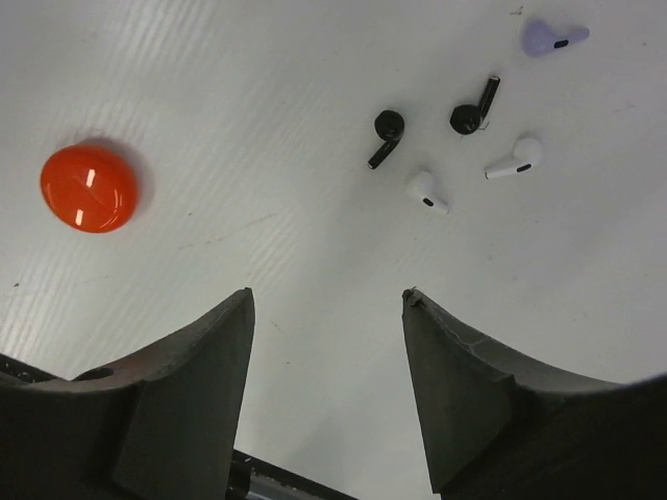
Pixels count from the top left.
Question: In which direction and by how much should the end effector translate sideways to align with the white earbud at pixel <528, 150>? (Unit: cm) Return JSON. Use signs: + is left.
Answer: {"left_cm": -11.2}

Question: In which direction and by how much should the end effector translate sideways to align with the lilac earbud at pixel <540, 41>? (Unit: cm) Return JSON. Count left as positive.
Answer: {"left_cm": -10.5}

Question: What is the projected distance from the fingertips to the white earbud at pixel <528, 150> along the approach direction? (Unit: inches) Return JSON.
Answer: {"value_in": 4.1}

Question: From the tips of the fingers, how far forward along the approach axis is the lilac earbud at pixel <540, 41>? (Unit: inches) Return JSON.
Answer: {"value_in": 4.9}

